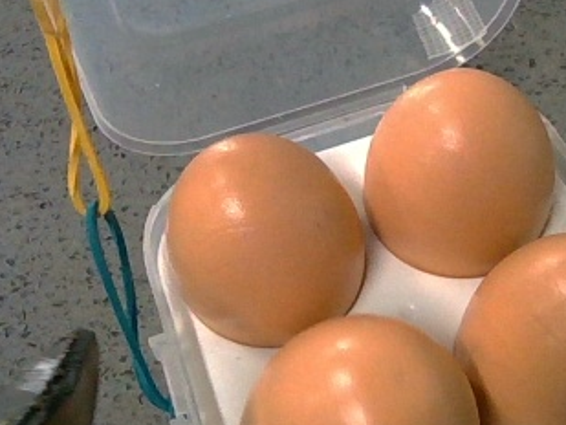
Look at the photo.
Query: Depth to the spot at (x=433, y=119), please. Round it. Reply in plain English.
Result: Seen from the camera, the spot at (x=433, y=119) lies at a depth of 0.15 m.
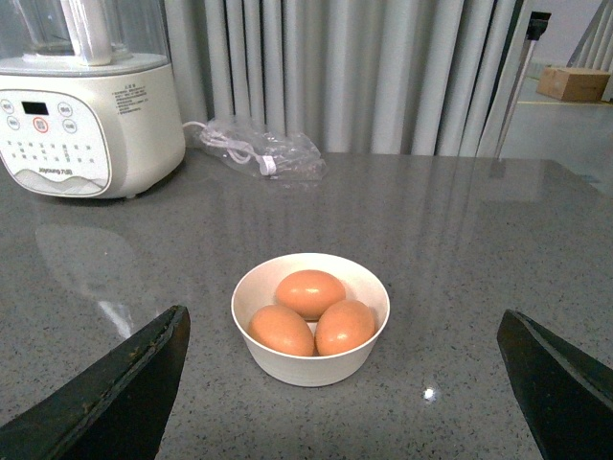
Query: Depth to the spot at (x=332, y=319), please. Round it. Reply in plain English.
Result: Seen from the camera, the spot at (x=332, y=319) lies at a depth of 0.27 m.
